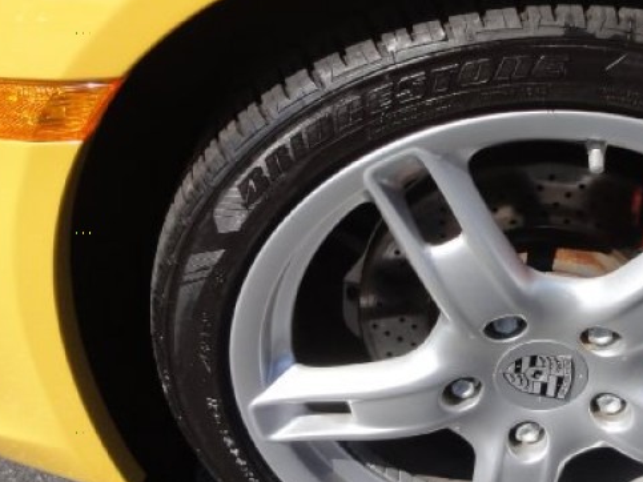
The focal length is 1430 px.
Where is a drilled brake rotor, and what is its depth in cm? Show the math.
Position in the image: (530, 223)
Opposite edges: (350, 298), (639, 184)
Size in the image = √((639 - 350)² + (298 - 184)²) = 311 px
Real size ≈ 27.7 cm
Distance from the camera = focal length × real size / size in the image = 1430 × 27.7 / 311 = 127.4 cm
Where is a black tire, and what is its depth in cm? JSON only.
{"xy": [545, 76], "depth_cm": 108.4}
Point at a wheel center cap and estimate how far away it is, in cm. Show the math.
Position in the image: (542, 374)
Opposite edges: (497, 376), (586, 373)
Size in the image = √((586 - 497)² + (376 - 373)²) = 89 px
Real size ≈ 7.6 cm
Distance from the camera = focal length × real size / size in the image = 1430 × 7.6 / 89 = 122.1 cm
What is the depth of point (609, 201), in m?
1.269
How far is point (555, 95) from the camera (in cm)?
109.0
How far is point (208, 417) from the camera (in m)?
1.237
